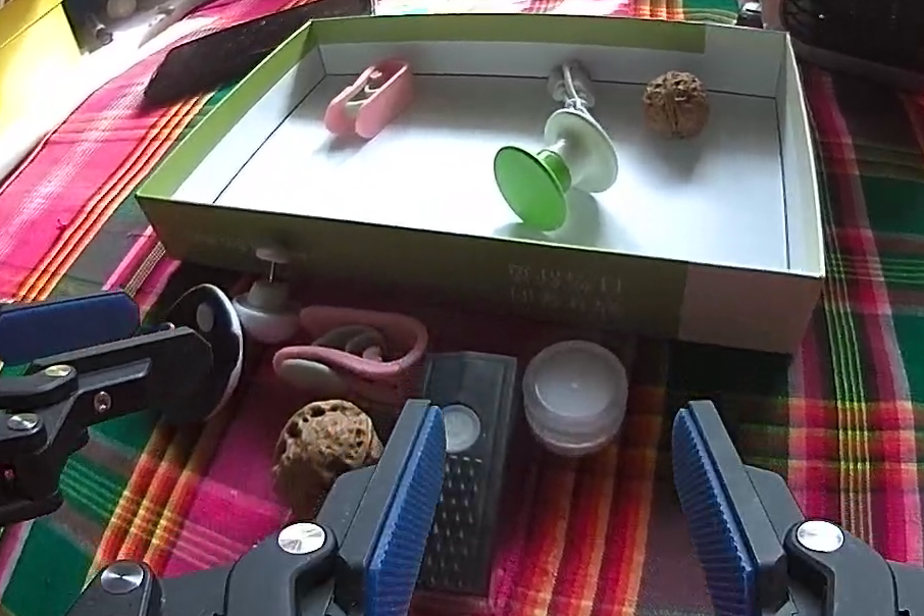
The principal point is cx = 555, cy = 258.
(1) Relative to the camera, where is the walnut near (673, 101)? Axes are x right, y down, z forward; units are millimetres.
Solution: (48, -62, 241)
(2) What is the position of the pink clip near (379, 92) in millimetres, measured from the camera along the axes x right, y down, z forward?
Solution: (-78, -75, 269)
